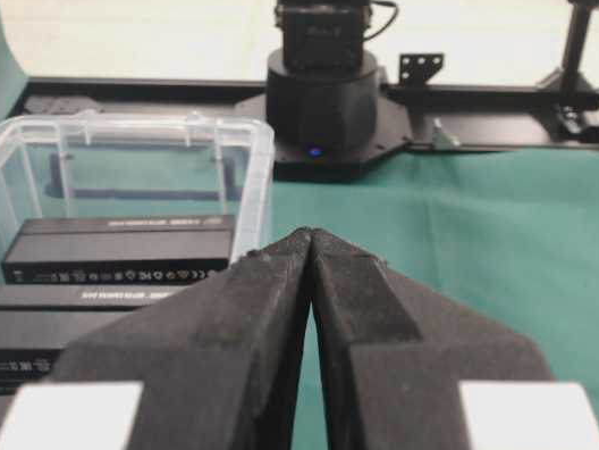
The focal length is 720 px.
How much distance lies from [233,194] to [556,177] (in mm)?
391

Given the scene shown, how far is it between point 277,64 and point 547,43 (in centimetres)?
219.3

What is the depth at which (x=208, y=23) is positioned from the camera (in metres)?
3.132

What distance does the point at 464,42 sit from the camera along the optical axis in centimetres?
272.8

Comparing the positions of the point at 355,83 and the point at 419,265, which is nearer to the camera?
the point at 419,265

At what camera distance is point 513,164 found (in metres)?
0.798

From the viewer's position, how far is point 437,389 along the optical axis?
0.080m

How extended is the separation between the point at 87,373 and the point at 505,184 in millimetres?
734

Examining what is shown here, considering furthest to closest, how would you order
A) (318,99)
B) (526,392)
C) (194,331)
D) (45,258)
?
(318,99), (45,258), (194,331), (526,392)

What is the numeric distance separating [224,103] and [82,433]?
0.921 meters

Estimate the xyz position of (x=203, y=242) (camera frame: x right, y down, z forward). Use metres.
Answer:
(-0.066, 0.012, 0.501)

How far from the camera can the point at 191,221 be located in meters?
0.527

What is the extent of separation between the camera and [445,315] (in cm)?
10.5

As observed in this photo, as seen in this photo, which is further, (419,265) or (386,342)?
(419,265)

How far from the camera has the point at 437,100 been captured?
0.951m

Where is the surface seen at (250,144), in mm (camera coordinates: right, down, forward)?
(-37, -59, 536)

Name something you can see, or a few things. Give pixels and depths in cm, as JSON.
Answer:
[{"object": "box", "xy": [123, 249], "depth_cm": 49.3}, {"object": "case", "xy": [255, 178], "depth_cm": 46.0}]

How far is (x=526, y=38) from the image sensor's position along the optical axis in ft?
9.088
